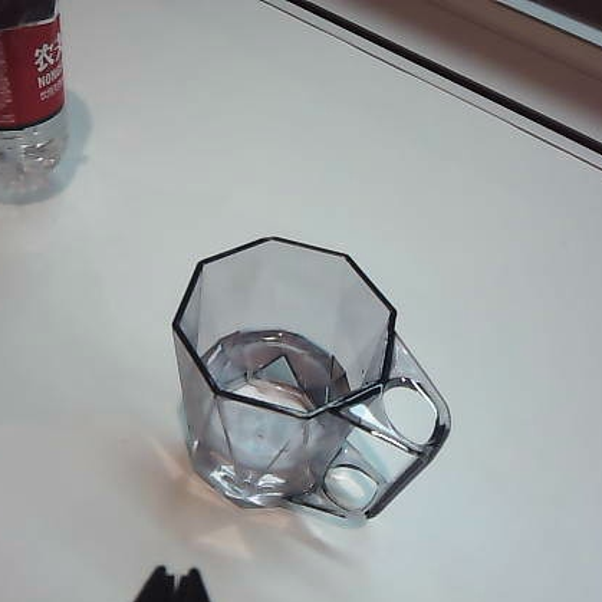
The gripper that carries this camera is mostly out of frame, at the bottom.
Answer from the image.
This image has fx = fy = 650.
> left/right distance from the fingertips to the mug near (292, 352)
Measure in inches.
For the mug near (292, 352): 1.1 in to the right.
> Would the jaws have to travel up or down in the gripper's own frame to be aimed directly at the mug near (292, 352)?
In gripper coordinates, pointing straight at the mug near (292, 352) requires the gripper to move down.
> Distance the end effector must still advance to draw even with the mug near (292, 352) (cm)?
It's 19.1 cm.
